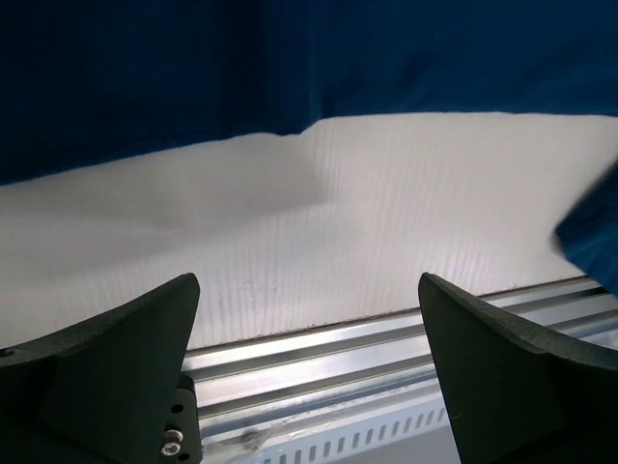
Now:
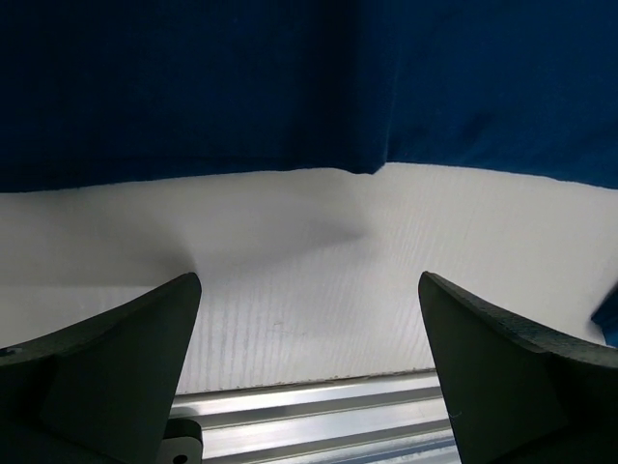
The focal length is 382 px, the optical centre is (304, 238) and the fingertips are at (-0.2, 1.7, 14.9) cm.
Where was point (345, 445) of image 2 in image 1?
[335, 384]
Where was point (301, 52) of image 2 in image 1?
[217, 20]
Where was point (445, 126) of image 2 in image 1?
[380, 74]
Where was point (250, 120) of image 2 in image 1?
[180, 95]
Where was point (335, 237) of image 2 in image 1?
[295, 195]
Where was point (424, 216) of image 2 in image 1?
[376, 165]
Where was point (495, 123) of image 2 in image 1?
[433, 65]
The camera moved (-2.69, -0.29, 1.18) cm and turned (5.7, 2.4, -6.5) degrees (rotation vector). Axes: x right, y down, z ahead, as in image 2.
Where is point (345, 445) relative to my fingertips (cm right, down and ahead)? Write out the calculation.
Match in image 1: (335, 384)
Lens distortion: small
With the camera's turn undone = (335, 384) rotated by (-5.7, -2.4, 6.5) degrees = (300, 431)
Shift in x = 300 - 345 = -45 px
Pixels from centre = 300 - 304 = -4 px
Depth = (focal length * move right - pixels from centre * move ahead) / shift = (382 * (-2.69) - (-4) * 1.18) / (-45) = (-1027.58 - (-4.72)) / (-45) = -1022.86 / (-45) = 22.7 cm
Right of the camera = (x - centre x) * depth / focal length = (345 - 304) * 22.7 / 382 = 2.4 cm
Down from the camera = (y - centre y) * depth / focal length = (445 - 238) * 22.7 / 382 = 12.3 cm
Offset = (right, down, depth) - fingertips = (2.4, 12.3, 22.7) - (-0.2, 1.7, 14.9) = (2.6, 10.6, 7.8) cm
Would closing now pinch that exact spot? no
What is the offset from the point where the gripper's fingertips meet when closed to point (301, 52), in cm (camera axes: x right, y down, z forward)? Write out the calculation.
Match in image 1: (217, 20)
Lens distortion: small
With the camera's turn undone = (217, 20) rotated by (-5.7, -2.4, 6.5) degrees = (227, 57)
Shift in x = 227 - 301 = -74 px
Pixels from centre = 227 - 304 = -77 px
Depth = (focal length * move right - pixels from centre * move ahead) / shift = (382 * (-2.69) - (-77) * 1.18) / (-74) = (-1027.58 - (-90.86)) / (-74) = -936.72 / (-74) = 12.7 cm
Right of the camera = (x - centre x) * depth / focal length = (301 - 304) * 12.7 / 382 = -0.1 cm
Down from the camera = (y - centre y) * depth / focal length = (52 - 238) * 12.7 / 382 = -6.2 cm
Offset = (right, down, depth) - fingertips = (-0.1, -6.2, 12.7) - (-0.2, 1.7, 14.9) = (0.1, -7.9, -2.2) cm
Would closing now pinch that exact spot? no
